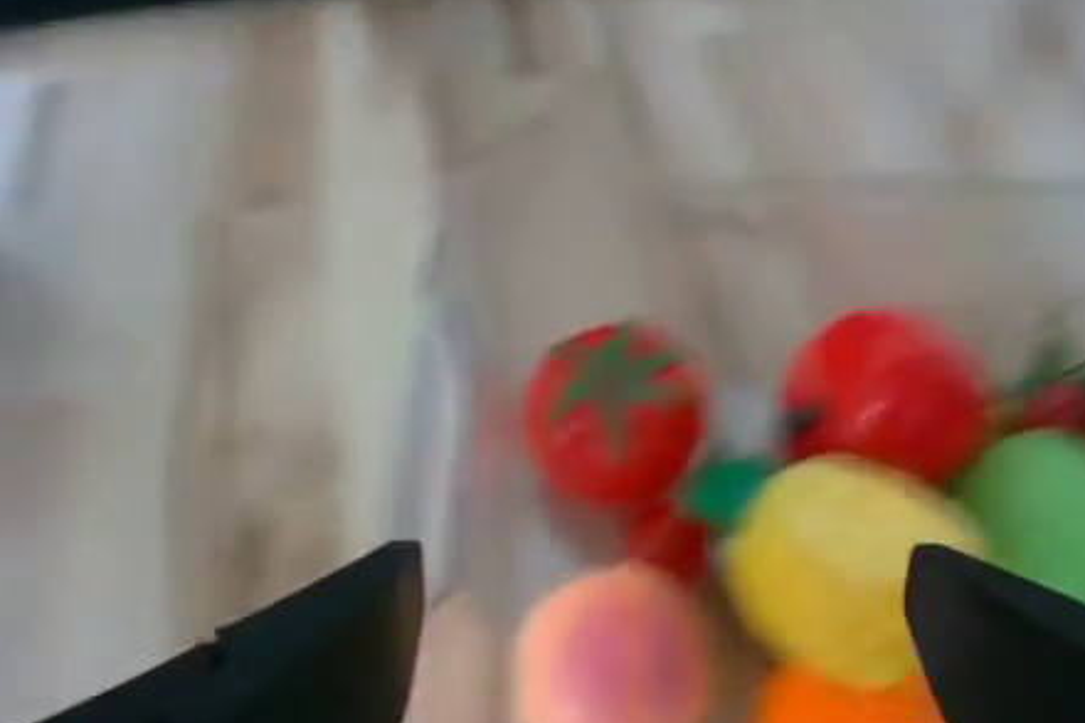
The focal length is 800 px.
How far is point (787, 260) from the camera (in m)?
0.315
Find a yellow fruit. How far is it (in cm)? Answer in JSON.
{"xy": [839, 516], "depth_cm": 18.0}
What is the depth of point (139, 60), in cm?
37.8
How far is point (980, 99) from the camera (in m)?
0.361
